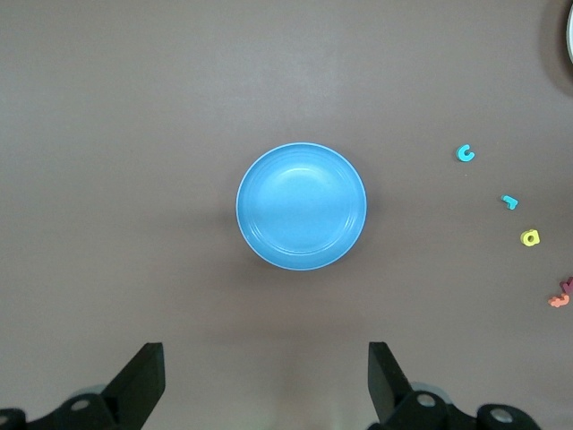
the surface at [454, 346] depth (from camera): 60.9 cm
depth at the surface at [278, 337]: 60.2 cm
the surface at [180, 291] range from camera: 58.1 cm
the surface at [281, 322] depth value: 59.5 cm
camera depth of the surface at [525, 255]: 57.1 cm
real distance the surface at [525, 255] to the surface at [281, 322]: 42.2 cm
